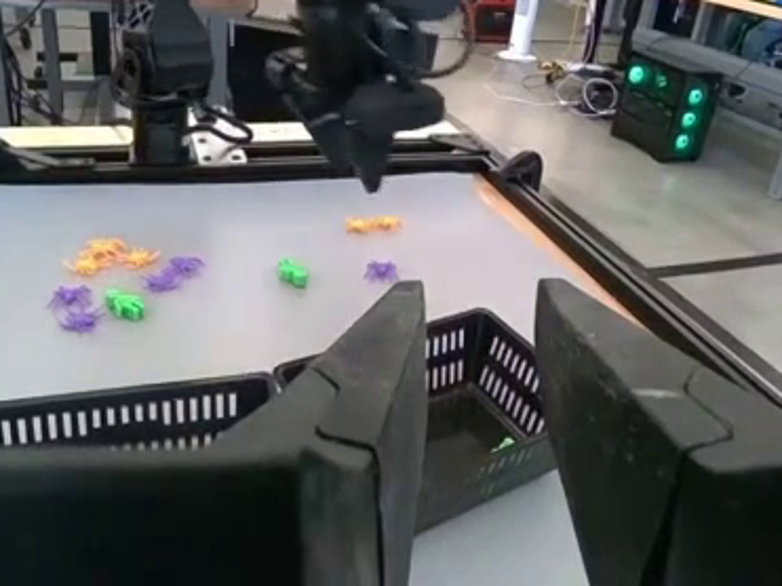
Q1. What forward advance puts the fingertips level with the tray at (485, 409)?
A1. ~0.279 meters

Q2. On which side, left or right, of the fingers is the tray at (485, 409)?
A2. right

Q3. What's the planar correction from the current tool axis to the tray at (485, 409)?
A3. 0.037 meters to the right and 0.228 meters down

